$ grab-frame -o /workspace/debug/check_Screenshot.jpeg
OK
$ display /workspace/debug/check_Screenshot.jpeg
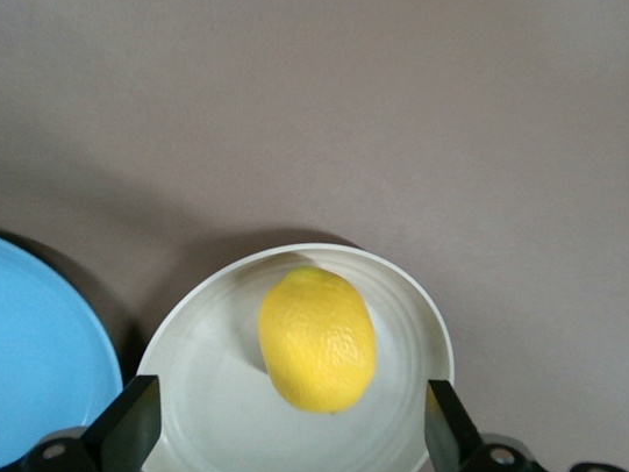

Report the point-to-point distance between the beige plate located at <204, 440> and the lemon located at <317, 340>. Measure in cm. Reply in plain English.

My estimate is 11.0 cm.

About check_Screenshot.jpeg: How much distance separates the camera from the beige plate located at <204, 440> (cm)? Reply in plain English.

Around 28.0 cm.

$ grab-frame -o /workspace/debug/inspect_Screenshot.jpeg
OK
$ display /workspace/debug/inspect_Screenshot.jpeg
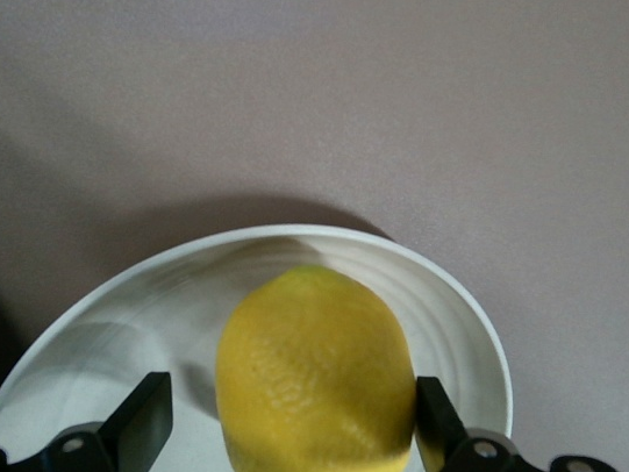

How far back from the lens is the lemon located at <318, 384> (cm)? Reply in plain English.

Roughly 12.3 cm.

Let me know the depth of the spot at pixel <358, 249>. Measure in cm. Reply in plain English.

Estimated at 15.9 cm.

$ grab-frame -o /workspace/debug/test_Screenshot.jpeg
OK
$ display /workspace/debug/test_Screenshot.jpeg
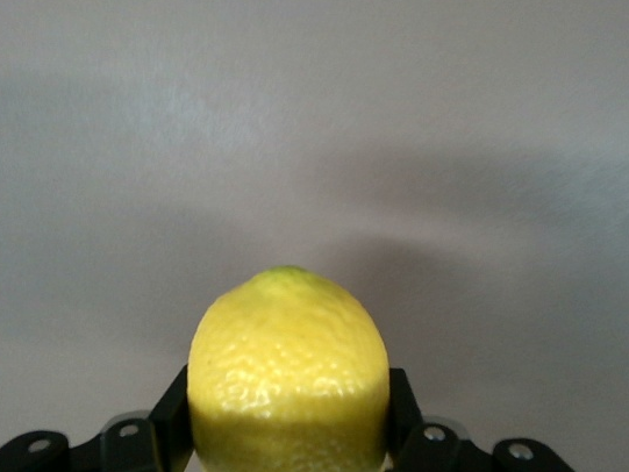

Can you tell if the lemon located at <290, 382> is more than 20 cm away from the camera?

no

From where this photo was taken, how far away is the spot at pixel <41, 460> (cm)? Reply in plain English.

It's roughly 10.2 cm from the lens.

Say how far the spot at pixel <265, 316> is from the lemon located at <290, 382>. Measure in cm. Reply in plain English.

I'd say 2.1 cm.

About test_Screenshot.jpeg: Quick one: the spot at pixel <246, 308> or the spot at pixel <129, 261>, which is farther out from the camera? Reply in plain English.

The spot at pixel <129, 261> is deeper.

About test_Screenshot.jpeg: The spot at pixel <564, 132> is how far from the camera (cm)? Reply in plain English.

It's about 22.7 cm away.

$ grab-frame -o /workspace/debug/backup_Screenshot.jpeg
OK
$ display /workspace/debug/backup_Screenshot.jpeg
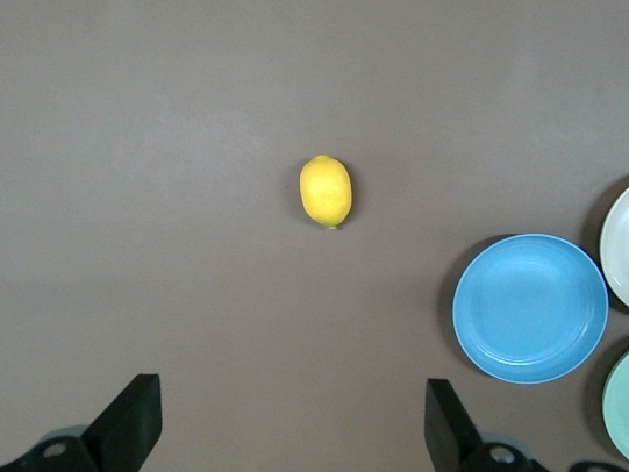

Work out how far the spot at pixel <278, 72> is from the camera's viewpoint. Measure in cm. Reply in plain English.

Roughly 58.4 cm from the viewpoint.

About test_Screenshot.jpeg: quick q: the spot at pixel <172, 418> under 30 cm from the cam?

yes

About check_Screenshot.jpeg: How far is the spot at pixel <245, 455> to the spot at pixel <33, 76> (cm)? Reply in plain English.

My estimate is 25.3 cm.

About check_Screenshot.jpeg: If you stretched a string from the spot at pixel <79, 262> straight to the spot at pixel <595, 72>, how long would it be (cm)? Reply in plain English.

I get 36.2 cm.

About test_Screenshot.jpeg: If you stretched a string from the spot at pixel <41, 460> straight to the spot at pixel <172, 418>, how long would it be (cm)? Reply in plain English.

Best guess: 3.3 cm.

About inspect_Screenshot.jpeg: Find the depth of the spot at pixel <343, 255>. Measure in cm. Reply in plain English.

Approximately 16.1 cm.

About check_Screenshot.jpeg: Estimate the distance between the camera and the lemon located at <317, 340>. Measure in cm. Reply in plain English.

About 23.6 cm.

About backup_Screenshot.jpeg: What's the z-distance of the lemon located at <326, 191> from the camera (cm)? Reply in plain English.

About 54.0 cm.

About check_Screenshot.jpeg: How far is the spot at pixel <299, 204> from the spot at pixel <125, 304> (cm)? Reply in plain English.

Best guess: 12.0 cm.

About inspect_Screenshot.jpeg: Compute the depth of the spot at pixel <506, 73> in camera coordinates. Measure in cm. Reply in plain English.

I'd estimate 17.8 cm.

